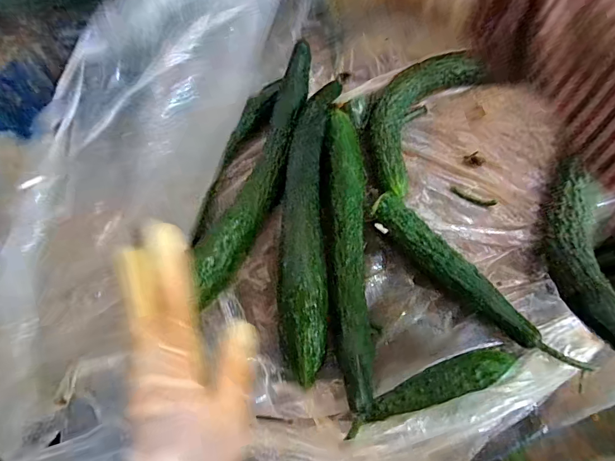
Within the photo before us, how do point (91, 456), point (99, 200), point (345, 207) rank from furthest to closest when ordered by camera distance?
point (345, 207)
point (91, 456)
point (99, 200)

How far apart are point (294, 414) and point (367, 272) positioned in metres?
0.135

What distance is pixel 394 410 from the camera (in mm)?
294

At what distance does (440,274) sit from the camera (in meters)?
0.340

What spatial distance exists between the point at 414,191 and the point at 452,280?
3.84 inches

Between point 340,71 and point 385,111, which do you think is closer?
point 385,111

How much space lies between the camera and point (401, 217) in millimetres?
351

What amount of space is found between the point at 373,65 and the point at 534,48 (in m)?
0.288

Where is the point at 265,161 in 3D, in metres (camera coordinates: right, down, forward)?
(-0.040, -0.066, 0.380)

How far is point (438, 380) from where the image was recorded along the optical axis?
0.300 metres

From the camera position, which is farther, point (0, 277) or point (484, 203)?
point (484, 203)

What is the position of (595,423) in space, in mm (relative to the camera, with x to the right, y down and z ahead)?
(328, 220, 451)

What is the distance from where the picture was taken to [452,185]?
15.41 inches

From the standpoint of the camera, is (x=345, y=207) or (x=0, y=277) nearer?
(x=0, y=277)

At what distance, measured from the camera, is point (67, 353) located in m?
0.261

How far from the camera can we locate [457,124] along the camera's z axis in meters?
0.420

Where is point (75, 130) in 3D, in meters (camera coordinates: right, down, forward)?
(-0.120, -0.052, 0.206)

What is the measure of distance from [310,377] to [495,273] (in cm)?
19.3

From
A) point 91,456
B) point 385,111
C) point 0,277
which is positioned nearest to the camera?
point 0,277

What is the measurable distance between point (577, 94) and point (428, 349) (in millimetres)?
214

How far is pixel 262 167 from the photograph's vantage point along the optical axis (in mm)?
378

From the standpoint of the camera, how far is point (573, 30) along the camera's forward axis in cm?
16.5

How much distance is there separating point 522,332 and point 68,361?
1.097ft
